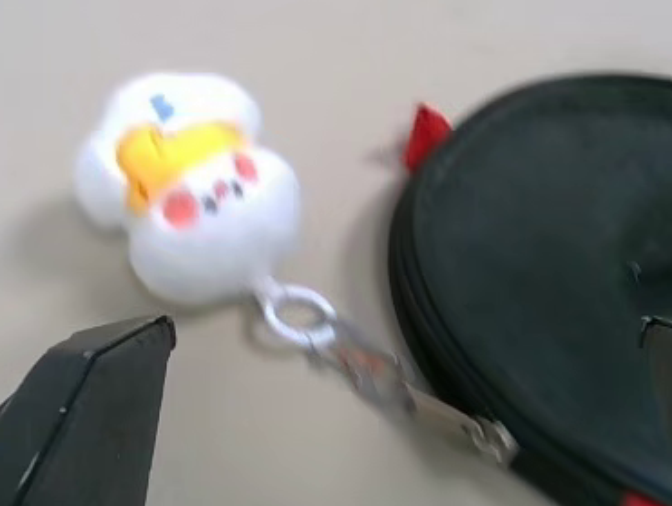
How far away from the viewer does pixel [634, 133] sit in metres? No need to be exact. Leave out the unit.
0.26
How far away from the viewer does pixel [29, 456] sit in metres? No need to be exact. Leave out the unit.
0.06
How far away from the viewer does pixel [192, 309] sit in metres? No need to be exact. Leave out the unit.
0.21
How far away from the viewer does pixel [625, 173] sit in metres? No need to be exact. Leave out the unit.
0.24
How far away from the viewer does pixel [379, 196] sit in metres? No need to be exact. Leave out the unit.
0.25
